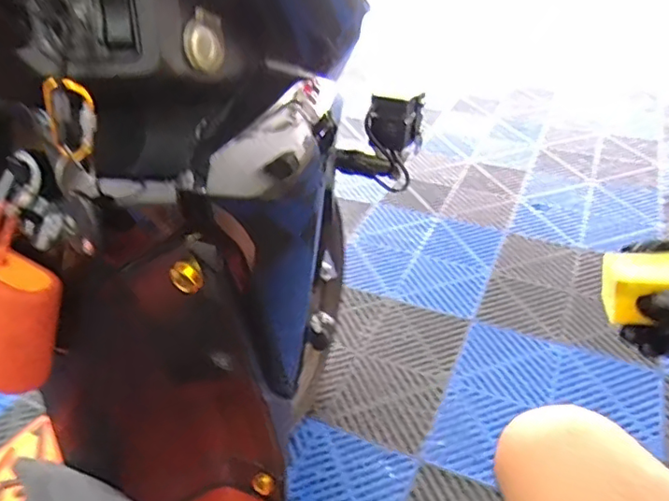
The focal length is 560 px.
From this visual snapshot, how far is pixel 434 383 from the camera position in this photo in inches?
44.96

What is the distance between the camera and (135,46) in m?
0.364

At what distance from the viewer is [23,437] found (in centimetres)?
73.0

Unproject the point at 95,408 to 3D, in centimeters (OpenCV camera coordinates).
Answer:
(-24.6, 16.4, 57.5)

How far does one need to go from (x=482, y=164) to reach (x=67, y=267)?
158.0 centimetres

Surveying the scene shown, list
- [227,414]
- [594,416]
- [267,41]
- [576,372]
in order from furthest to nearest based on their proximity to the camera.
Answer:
[576,372]
[227,414]
[594,416]
[267,41]

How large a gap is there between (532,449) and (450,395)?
670 millimetres

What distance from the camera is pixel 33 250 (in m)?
0.480

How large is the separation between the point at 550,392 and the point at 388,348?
34.3 centimetres

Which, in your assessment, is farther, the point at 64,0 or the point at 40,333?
the point at 40,333

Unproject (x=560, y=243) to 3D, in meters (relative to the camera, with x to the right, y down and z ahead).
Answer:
(0.616, -0.019, 1.520)

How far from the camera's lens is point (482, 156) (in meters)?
1.852

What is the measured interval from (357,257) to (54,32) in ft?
3.751

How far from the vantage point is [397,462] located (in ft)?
3.281

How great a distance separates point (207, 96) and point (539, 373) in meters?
0.982

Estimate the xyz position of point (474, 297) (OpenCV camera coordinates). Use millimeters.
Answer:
(340, 115, 1354)

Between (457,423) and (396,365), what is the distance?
17.8 centimetres

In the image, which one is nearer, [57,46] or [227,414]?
[57,46]

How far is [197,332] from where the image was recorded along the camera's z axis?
1.571 ft

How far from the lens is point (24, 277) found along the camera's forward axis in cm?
45.4

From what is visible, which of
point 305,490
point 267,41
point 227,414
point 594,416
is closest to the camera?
point 267,41

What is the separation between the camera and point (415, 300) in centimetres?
133.6
